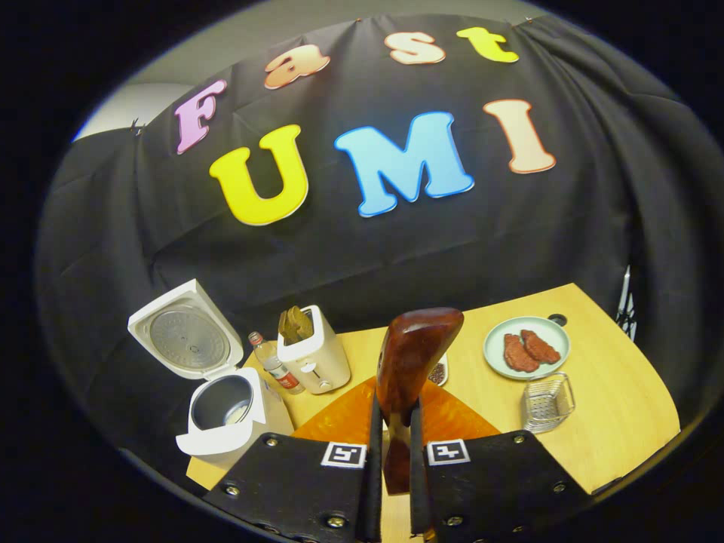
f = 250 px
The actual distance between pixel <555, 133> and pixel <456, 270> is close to 65 centimetres.
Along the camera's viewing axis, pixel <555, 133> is 46 centimetres out.
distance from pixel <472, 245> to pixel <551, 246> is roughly 29 centimetres
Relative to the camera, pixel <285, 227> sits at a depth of 71 centimetres.
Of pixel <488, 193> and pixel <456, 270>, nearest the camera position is pixel <488, 193>.
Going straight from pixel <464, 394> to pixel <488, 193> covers 60 centimetres.
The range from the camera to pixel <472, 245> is 66 centimetres.
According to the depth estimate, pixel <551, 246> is 60 centimetres from the camera.
